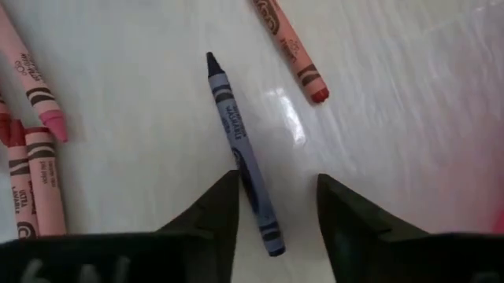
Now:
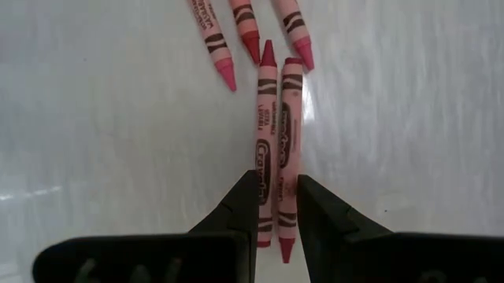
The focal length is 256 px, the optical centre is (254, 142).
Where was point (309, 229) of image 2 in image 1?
on the gripper
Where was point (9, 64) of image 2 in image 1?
out of view
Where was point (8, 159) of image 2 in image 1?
out of view
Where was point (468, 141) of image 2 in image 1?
[273, 153]
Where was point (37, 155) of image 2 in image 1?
out of view
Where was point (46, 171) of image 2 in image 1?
out of view
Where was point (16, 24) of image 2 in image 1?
out of view
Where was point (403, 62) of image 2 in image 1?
[180, 80]
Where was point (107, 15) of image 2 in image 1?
out of view
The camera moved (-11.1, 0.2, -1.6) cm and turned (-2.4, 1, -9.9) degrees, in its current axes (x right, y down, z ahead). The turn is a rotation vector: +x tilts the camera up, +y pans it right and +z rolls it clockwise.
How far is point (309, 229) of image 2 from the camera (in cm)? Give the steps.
Match in image 1: it moves with the camera, so can't triangulate
Estimated depth ≈ 8.7 cm
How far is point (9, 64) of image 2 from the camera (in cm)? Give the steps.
Match in image 1: out of view, so can't triangulate
Estimated depth ≈ 13.0 cm
